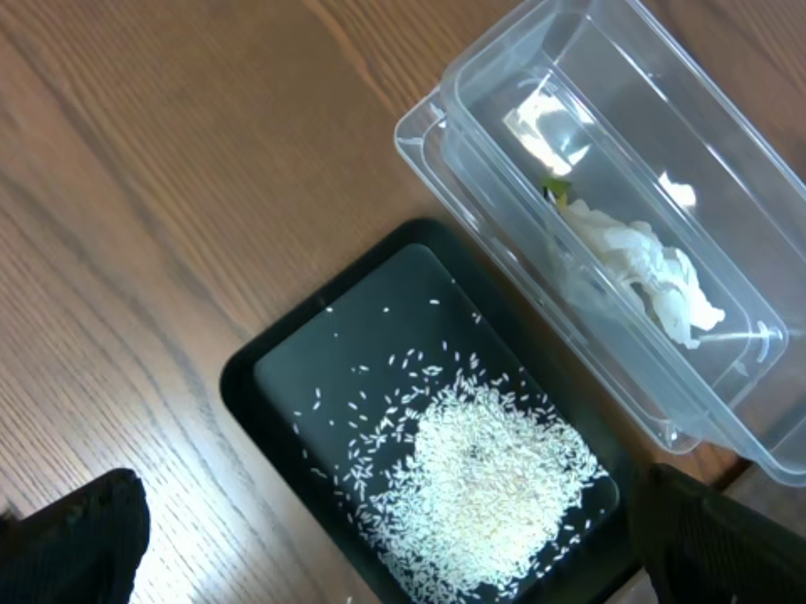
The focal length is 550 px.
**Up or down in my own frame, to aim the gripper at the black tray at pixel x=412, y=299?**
down

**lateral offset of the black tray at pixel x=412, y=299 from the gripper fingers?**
right 1.9 centimeters

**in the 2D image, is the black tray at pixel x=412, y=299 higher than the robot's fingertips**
yes

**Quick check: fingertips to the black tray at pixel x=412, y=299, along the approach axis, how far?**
29.0 centimeters

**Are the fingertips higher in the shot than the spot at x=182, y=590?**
yes

